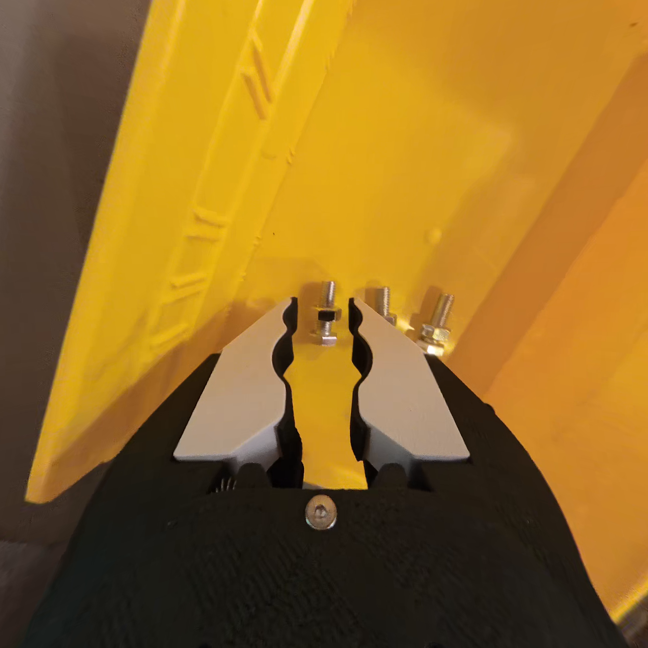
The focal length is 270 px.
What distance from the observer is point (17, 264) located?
0.152 metres

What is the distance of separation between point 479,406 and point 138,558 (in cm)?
8.1

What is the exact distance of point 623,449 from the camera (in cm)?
12.1

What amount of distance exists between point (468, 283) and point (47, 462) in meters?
0.202

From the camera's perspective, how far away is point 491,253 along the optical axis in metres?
0.166

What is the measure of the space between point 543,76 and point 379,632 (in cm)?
22.7

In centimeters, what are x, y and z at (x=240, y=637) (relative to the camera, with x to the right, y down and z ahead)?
(-1.1, 4.3, 3.7)

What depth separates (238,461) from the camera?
2.52 inches

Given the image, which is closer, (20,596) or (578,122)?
(578,122)

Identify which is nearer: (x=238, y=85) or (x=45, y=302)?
(x=238, y=85)

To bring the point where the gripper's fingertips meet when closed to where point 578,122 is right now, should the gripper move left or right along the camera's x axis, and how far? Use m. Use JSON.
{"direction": "right", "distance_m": 0.139}

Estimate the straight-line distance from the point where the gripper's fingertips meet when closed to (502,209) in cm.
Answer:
11.8

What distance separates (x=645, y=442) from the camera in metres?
0.116

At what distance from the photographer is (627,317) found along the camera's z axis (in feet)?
0.450

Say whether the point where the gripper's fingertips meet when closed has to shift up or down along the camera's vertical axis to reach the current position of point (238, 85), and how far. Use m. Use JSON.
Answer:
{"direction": "up", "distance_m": 0.052}

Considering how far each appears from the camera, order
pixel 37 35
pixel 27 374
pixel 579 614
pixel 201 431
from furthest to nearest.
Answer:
pixel 27 374, pixel 37 35, pixel 201 431, pixel 579 614

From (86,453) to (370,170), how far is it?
17.4 centimetres

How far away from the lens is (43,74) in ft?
0.427

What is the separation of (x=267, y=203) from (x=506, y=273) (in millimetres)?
150

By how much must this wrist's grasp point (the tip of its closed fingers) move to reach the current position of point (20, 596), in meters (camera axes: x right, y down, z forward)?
(-0.210, 0.202, 0.035)

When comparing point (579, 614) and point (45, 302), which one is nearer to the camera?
point (579, 614)

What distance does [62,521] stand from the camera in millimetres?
201

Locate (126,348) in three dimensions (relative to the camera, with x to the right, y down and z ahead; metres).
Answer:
(-0.059, 0.007, 0.082)

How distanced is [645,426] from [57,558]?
0.377 meters

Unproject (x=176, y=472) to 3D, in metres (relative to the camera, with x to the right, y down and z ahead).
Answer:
(-0.033, 0.033, 0.060)

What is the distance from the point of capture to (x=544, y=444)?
5.92 inches

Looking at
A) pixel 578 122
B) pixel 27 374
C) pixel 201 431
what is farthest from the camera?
pixel 27 374
